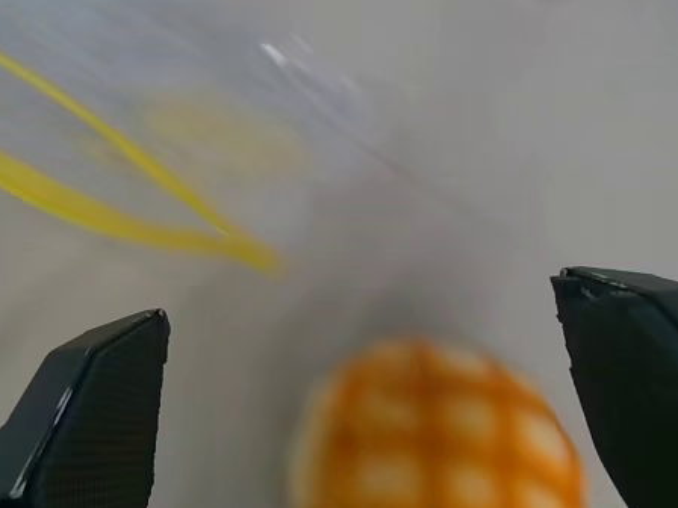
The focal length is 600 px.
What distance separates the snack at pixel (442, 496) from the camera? 161mm
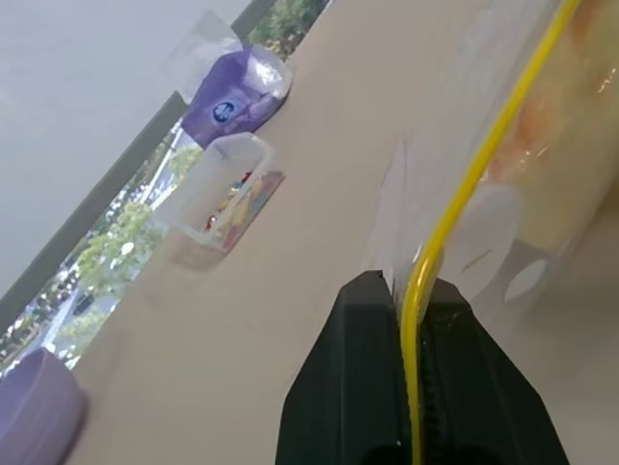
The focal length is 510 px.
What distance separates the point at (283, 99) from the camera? 521mm
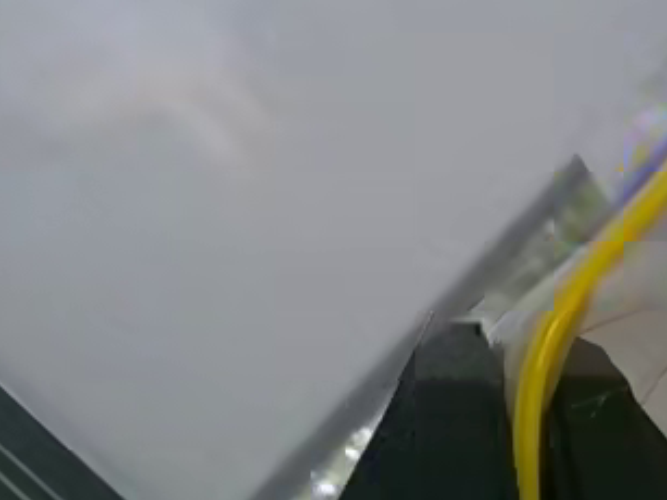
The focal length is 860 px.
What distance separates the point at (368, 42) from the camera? 688mm
